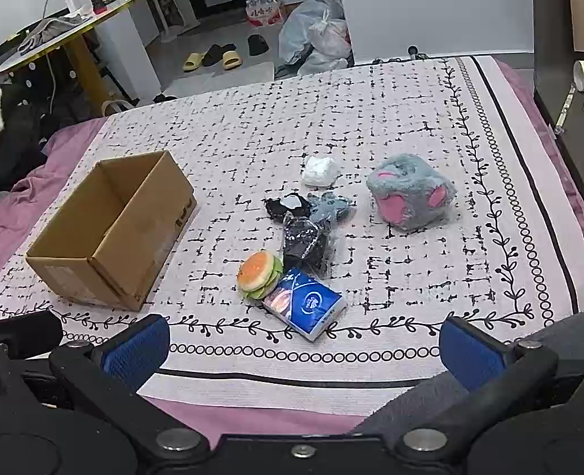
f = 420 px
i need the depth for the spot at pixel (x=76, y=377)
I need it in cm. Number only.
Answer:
7.4
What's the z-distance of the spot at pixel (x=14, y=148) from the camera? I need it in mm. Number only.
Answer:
902
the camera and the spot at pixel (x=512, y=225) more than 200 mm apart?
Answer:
Yes.
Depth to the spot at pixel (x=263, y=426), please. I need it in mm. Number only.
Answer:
356
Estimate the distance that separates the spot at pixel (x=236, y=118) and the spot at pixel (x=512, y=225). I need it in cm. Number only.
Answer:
55.4
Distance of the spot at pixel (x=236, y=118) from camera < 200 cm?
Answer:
Yes.
